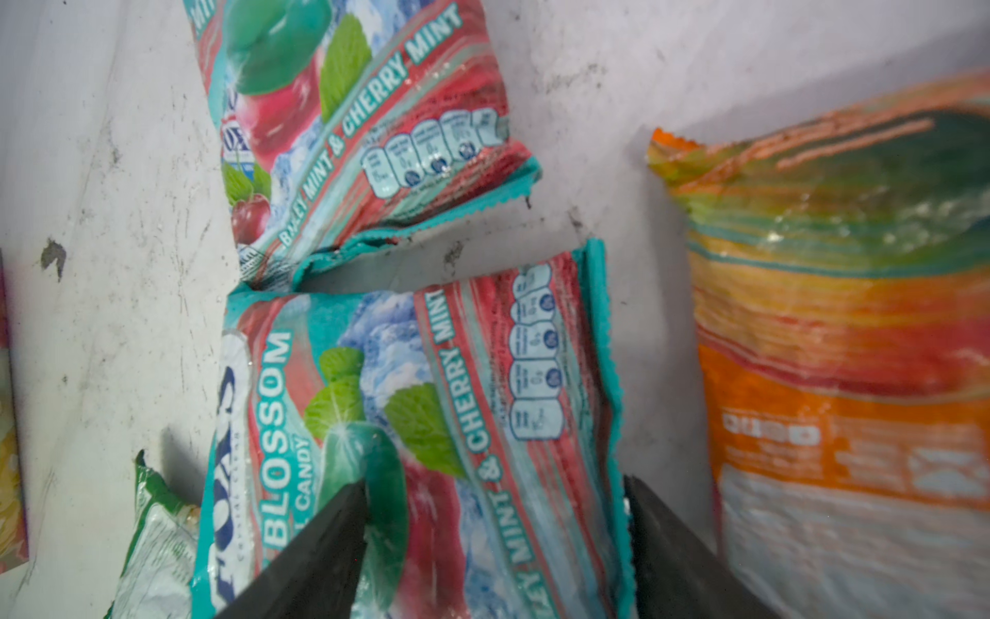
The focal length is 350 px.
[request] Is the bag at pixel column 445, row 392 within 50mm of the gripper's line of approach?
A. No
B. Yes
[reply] B
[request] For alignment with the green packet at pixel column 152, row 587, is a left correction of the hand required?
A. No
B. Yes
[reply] B
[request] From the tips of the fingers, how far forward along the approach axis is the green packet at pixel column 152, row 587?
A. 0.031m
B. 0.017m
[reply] B
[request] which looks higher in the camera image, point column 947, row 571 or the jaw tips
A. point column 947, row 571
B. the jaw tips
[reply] B
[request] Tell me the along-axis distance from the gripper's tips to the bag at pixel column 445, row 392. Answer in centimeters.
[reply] 0.6cm
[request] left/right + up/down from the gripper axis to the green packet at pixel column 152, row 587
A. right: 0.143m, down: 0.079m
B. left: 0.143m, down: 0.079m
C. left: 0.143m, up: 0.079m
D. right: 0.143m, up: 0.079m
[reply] B
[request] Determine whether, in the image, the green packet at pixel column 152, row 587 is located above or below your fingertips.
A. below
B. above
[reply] A
